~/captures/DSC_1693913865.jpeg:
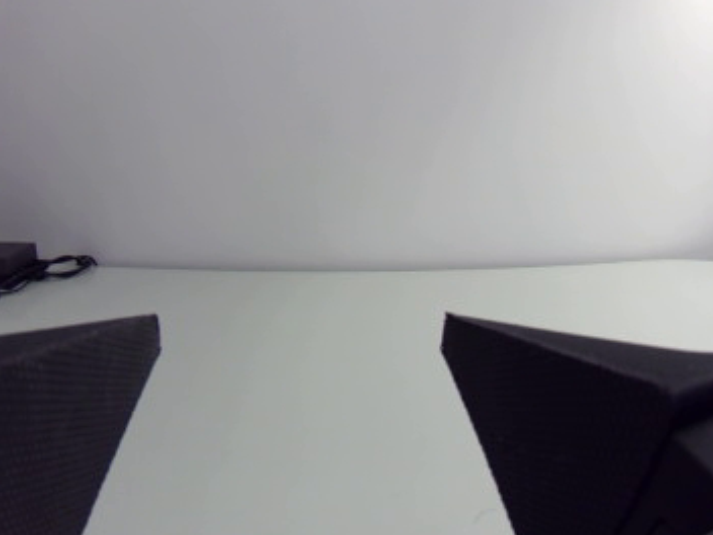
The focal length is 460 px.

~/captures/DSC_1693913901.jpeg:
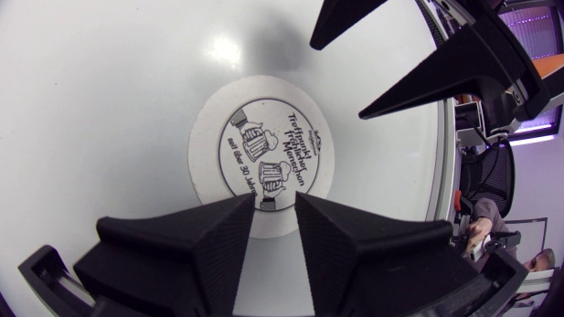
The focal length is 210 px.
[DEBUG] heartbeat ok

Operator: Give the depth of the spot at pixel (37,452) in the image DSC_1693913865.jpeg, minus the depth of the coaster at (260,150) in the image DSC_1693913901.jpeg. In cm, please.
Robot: -6.8 cm.
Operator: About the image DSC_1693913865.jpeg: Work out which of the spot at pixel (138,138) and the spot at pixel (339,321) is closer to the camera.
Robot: The spot at pixel (339,321).
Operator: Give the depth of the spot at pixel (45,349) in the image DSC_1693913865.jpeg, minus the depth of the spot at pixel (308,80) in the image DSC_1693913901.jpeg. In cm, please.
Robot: -8.7 cm.
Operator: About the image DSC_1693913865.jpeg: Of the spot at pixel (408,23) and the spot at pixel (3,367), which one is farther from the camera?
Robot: The spot at pixel (408,23).
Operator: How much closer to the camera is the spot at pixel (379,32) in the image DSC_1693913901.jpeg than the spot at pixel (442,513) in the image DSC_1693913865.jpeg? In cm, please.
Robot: 6.8 cm.
